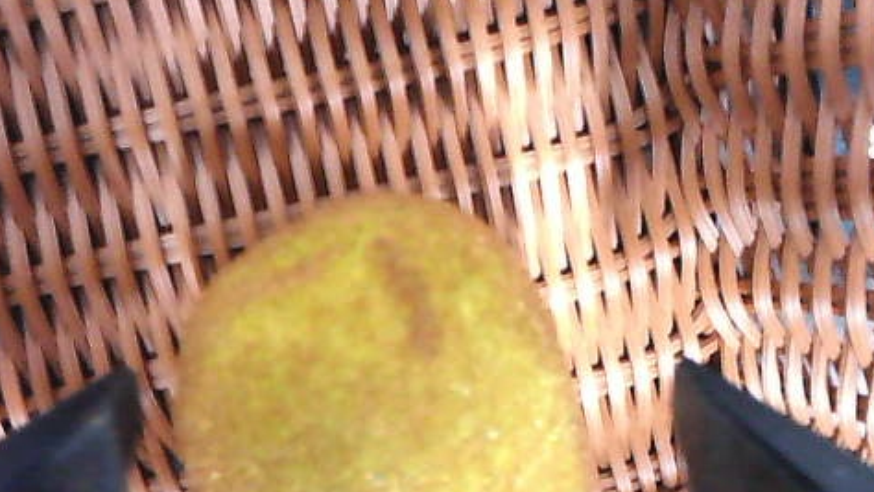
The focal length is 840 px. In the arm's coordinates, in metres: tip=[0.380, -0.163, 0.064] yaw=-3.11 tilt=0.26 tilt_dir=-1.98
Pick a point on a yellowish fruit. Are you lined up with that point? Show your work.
Yellowish fruit: pixel (380, 419)
Spot straight below the gripper: (415, 386)
Error right in the image ~ -0.007 m
Error up in the image ~ 0.004 m
Image right, in the arm's axes = (cos(yaw), sin(yaw)) = (cos(-3.11), sin(-3.11)) = (-1.000, -0.032)
Image up, in the arm's axes = (-sin(yaw), cos(yaw)) = (0.032, -1.000)
Move = error right * image right + error up * image up = -0.007 * (-1.000, -0.032) + 0.004 * (0.032, -1.000) = (0.007, -0.004) m
New position = tip + move = (0.380, -0.163) + (0.007, -0.004) = (0.387, -0.167) m
Length of the move = sqrt(0.007**2 + (-0.004)**2) = 0.008 m
Lined up (within 0.02 m)? 0.008 < 0.02, so yes
